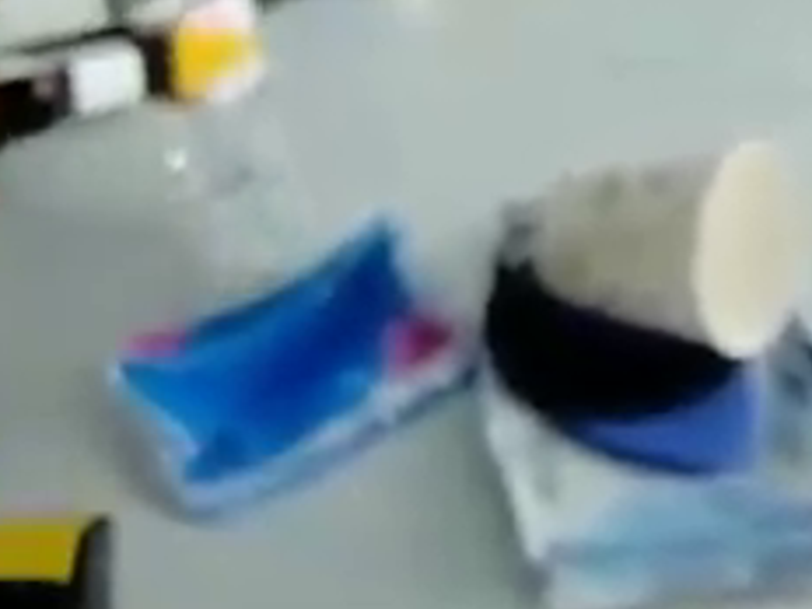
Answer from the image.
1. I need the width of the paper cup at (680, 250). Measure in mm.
55 mm
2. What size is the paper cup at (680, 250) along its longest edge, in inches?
3.5 in
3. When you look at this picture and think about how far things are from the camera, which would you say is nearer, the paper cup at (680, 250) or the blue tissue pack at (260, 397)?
the paper cup
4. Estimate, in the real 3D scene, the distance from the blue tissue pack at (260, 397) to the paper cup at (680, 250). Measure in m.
0.165 m
